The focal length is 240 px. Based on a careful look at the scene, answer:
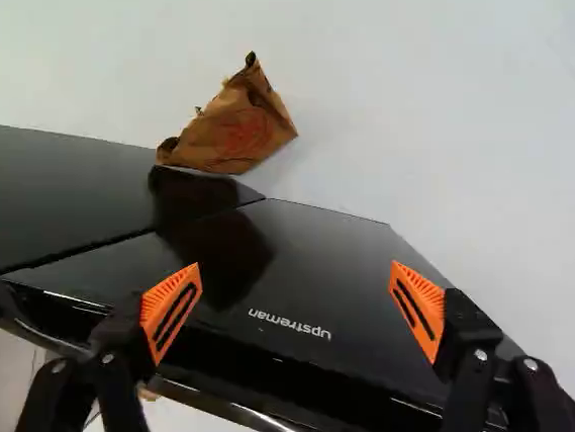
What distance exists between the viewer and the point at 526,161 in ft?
2.58

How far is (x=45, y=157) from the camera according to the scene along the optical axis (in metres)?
0.42

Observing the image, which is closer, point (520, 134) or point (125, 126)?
point (520, 134)

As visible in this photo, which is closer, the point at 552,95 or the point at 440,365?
the point at 440,365

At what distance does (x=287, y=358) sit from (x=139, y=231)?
27.0 cm

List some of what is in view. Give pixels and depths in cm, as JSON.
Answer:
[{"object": "brown paper bag", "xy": [232, 135], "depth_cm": 75.1}]

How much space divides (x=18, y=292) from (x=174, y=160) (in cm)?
56.8

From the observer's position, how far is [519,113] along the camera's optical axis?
2.533 ft

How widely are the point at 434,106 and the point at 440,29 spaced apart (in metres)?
0.25

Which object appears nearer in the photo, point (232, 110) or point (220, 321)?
point (220, 321)

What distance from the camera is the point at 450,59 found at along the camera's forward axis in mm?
792

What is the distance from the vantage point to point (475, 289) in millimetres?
859

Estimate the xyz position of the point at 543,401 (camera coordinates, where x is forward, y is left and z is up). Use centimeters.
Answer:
(8.2, -9.4, -6.8)

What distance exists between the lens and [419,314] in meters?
0.14

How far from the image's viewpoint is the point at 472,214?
837 mm

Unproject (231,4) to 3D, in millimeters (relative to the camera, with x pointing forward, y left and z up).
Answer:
(909, 210, 799)

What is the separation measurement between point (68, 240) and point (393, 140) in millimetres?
907

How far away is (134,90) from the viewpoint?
1.03 m
